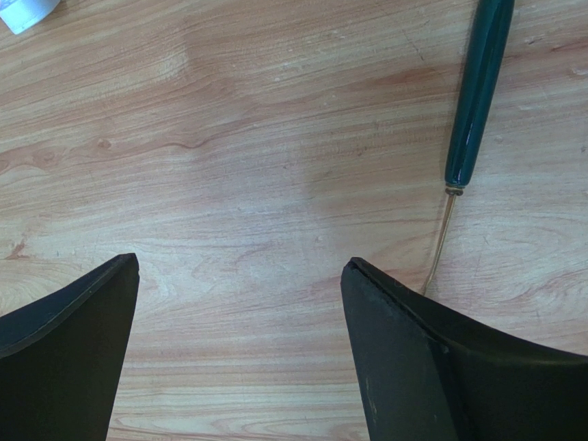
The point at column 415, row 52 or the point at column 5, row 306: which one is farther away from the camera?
the point at column 5, row 306

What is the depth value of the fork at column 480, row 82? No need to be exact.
approx. 19 centimetres

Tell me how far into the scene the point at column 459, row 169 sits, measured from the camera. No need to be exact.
approx. 20 centimetres

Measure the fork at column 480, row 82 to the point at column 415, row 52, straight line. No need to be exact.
approx. 3 centimetres

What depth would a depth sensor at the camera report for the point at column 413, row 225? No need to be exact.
approx. 22 centimetres

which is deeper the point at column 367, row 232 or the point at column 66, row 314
the point at column 367, row 232

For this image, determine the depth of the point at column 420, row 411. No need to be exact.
approx. 9 centimetres

